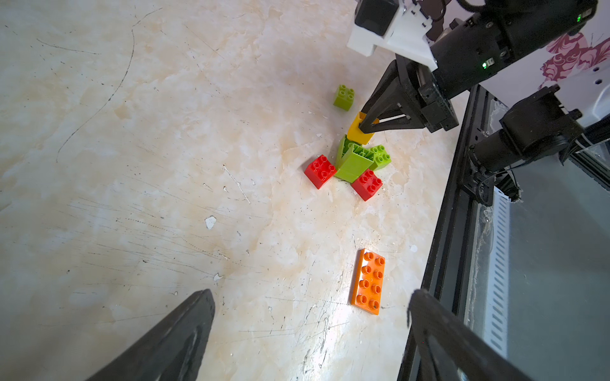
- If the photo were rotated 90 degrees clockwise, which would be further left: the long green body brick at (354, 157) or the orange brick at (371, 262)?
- the orange brick
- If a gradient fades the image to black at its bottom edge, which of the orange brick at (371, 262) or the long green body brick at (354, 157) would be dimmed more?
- the orange brick
